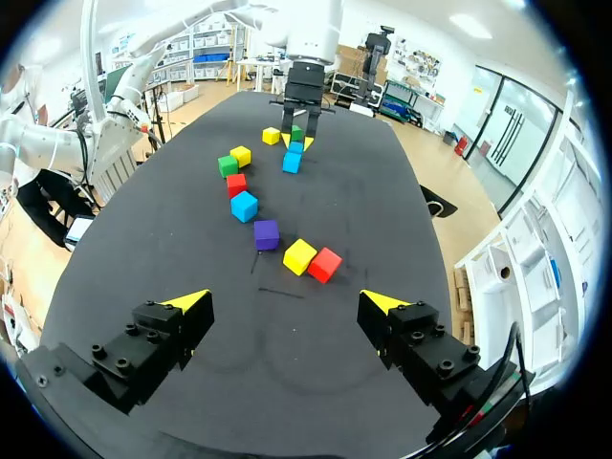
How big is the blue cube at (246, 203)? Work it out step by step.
Actual size: about 4.1 cm
Edge pixels: (235, 215), (254, 196)
Size in pixels = sqrt((254 - 235)^2 + (215 - 196)^2) = 27 px
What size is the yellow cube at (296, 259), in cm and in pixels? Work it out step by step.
Actual size: about 4.2 cm
Edge pixels: (289, 269), (308, 244)
Size in pixels = sqrt((308 - 289)^2 + (269 - 244)^2) = 31 px
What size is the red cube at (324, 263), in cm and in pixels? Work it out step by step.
Actual size: about 4.2 cm
Edge pixels: (314, 277), (333, 252)
Size in pixels = sqrt((333 - 314)^2 + (277 - 252)^2) = 31 px
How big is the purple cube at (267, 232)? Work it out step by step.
Actual size: about 4.0 cm
Edge pixels: (267, 220), (267, 250)
Size in pixels = 250 - 220 = 30 px
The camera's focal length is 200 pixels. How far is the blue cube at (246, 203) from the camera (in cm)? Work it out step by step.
Distance = focal length * actual size / size in pixels = 200 * 4.1 / 27 = 30.4 cm
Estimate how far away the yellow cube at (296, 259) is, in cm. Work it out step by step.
Distance = focal length * actual size / size in pixels = 200 * 4.2 / 31 = 27.1 cm
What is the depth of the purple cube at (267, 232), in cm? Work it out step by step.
Distance = focal length * actual size / size in pixels = 200 * 4.0 / 30 = 26.7 cm
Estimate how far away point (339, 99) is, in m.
3.03
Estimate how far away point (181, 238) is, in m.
0.27
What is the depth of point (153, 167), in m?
0.36
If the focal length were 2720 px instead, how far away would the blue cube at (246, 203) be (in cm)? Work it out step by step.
Distance = focal length * actual size / size in pixels = 2720 * 4.1 / 27 = 413.0 cm
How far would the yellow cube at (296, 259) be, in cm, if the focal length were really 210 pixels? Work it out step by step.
Distance = focal length * actual size / size in pixels = 210 * 4.2 / 31 = 28.5 cm
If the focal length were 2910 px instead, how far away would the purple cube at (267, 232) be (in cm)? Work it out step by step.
Distance = focal length * actual size / size in pixels = 2910 * 4.0 / 30 = 388.0 cm
